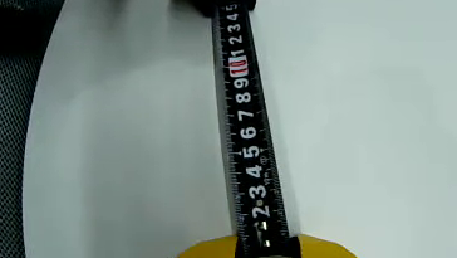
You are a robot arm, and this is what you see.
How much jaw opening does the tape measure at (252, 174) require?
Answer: Roughly 0.023 m.
